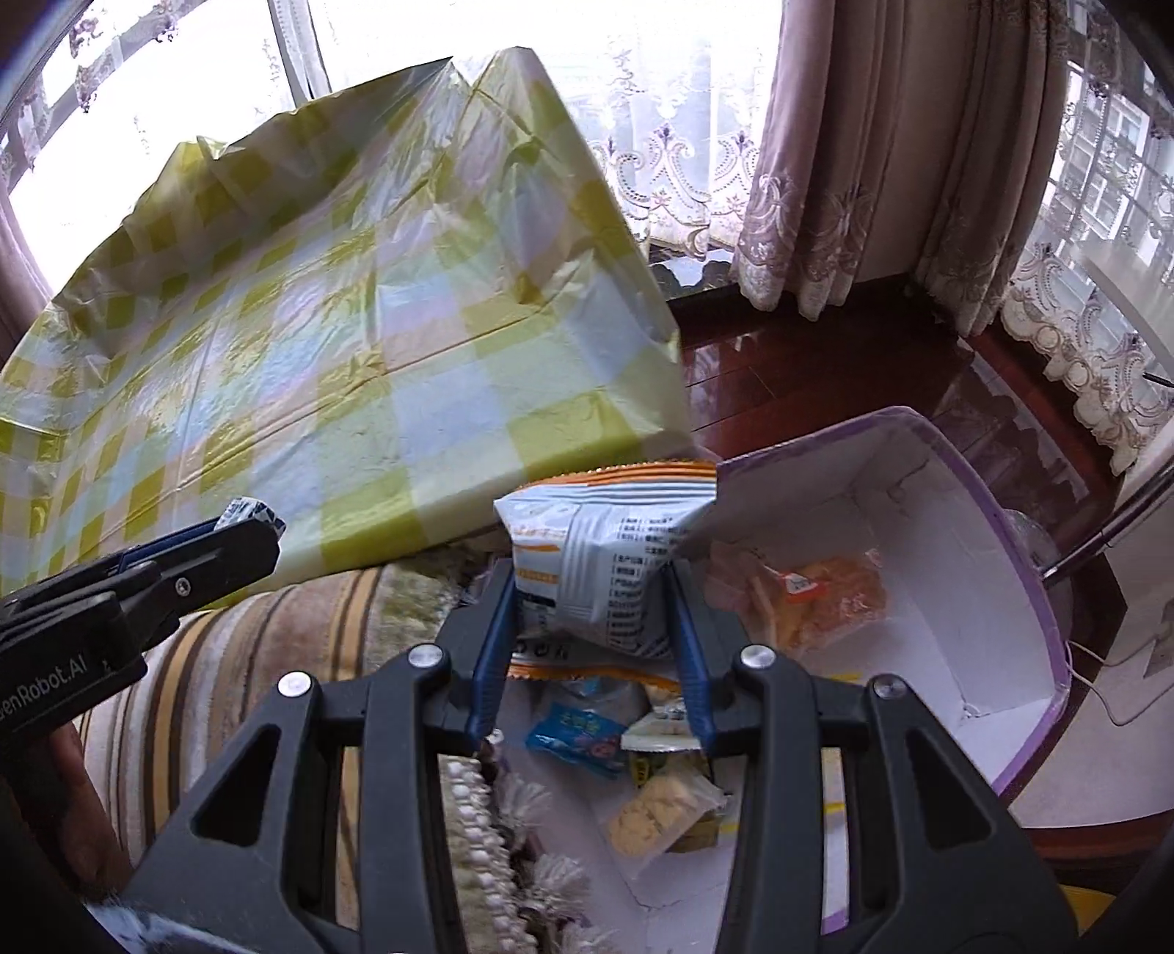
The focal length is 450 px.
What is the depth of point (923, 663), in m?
0.26
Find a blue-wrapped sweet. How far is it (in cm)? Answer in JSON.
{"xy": [580, 738], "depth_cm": 21.6}
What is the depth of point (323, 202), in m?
0.46
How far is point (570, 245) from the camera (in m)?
0.27
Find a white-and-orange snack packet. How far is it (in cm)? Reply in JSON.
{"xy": [602, 558], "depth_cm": 10.0}
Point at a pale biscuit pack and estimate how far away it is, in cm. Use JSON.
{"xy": [661, 804], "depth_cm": 19.9}
